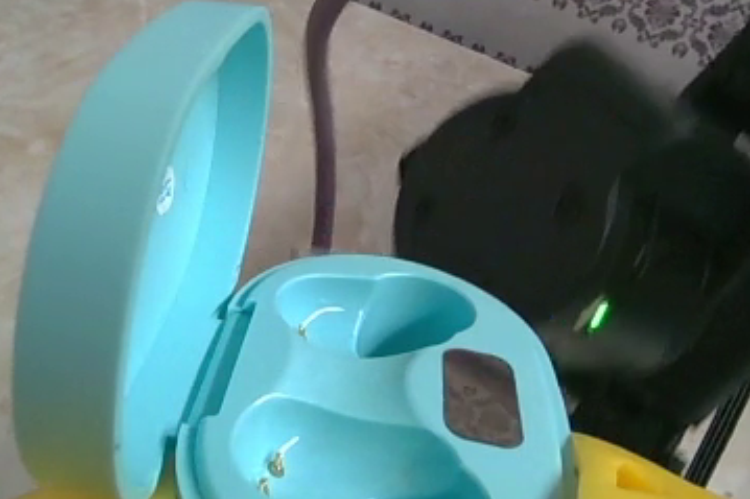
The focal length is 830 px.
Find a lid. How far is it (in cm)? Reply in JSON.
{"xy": [136, 255], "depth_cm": 5.7}
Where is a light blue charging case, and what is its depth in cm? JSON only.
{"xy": [379, 464], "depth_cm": 8.1}
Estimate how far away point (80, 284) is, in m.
0.057
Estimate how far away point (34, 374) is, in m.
0.060
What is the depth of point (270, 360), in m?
0.089
